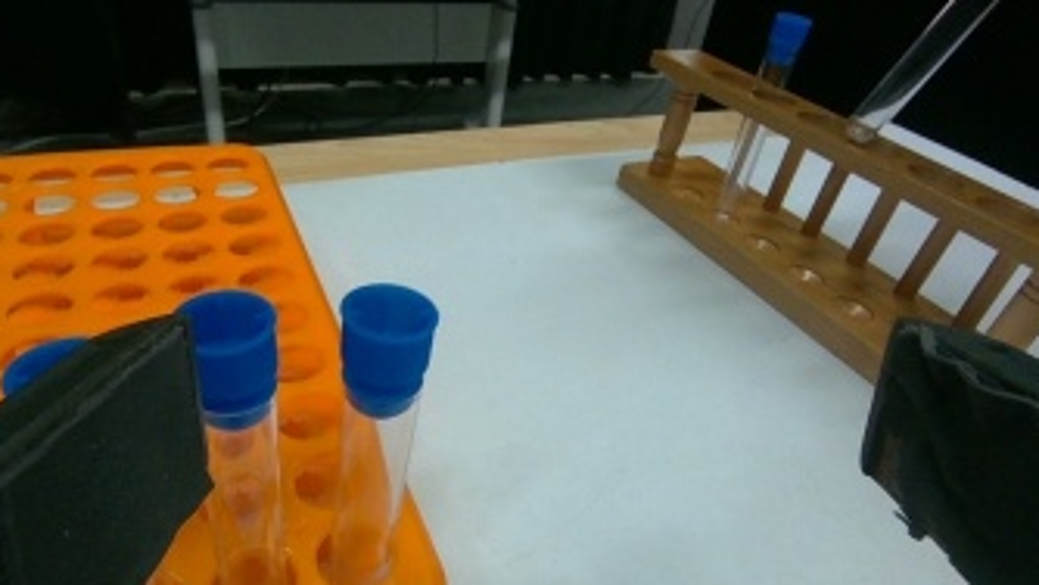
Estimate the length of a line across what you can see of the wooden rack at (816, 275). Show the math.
Actual span ~ 21.8 cm
Opposite edges: (653, 151), (1038, 334)
Span in pixels = sqrt((1038 - 653)**2 + (334 - 151)**2) = 426 px
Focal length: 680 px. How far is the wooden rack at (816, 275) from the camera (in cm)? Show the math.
Distance from the camera = focal length * actual span / span in pixels = 680 * 21.8 / 426 = 34.8 cm
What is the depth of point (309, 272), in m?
0.237
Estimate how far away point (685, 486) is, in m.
0.242
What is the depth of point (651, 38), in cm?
260.5
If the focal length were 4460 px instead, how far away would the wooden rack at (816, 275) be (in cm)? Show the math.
Distance from the camera = focal length * actual span / span in pixels = 4460 * 21.8 / 426 = 228.2 cm
